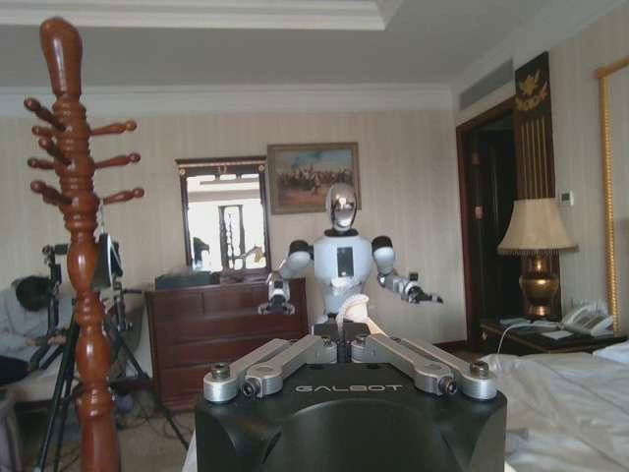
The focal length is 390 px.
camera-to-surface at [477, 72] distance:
3.17 m
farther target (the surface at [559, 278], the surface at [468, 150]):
the surface at [468, 150]
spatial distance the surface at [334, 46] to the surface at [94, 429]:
2.63 m
